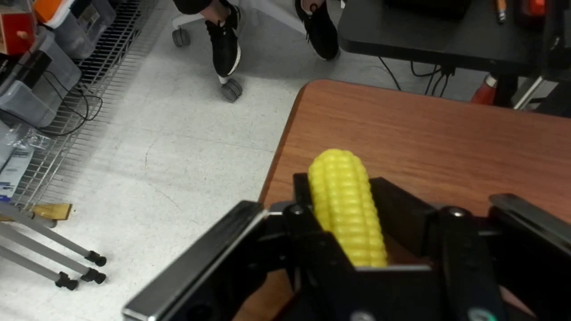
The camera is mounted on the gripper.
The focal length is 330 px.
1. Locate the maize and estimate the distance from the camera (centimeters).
(x=346, y=204), 14 cm
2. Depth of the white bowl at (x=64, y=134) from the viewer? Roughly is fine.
no white bowl in view
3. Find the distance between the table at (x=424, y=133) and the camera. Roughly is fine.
19 cm
